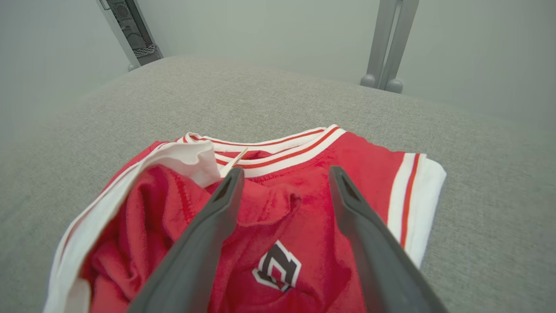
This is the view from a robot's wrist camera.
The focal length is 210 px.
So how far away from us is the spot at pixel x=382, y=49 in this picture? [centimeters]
52.4
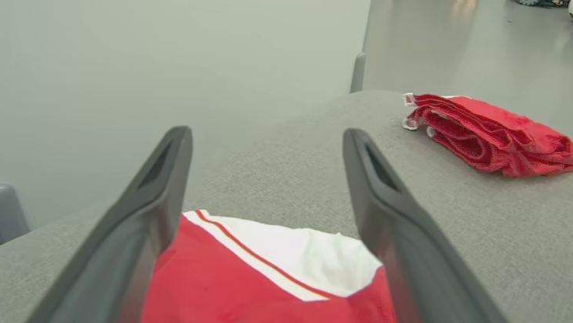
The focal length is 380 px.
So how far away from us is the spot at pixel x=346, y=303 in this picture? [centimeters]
18.5
